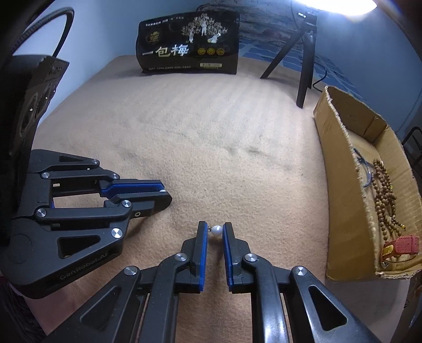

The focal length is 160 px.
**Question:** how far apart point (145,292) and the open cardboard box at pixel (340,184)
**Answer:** 17.3 centimetres

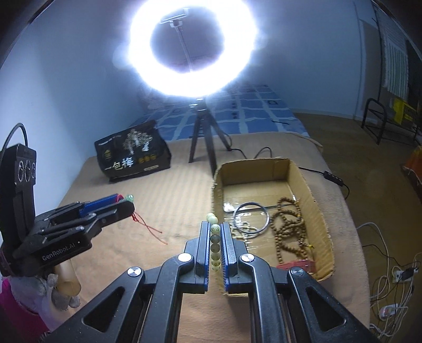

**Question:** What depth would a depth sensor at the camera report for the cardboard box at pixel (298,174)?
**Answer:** 30.0 centimetres

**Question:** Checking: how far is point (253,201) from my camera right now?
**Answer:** 33.4 centimetres

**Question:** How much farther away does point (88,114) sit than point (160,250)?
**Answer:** 32.4 centimetres

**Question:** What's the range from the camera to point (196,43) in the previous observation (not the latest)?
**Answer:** 24.9 centimetres

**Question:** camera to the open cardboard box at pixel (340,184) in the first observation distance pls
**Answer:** 11.9 centimetres

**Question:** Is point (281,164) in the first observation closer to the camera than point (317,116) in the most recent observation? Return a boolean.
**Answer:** true

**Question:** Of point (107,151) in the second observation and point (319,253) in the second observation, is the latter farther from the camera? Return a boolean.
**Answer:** false

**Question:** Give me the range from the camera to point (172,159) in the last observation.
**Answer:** 51.4 centimetres

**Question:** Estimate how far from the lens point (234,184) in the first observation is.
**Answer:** 15.4 centimetres

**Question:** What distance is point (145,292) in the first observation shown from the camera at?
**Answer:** 6.1 centimetres

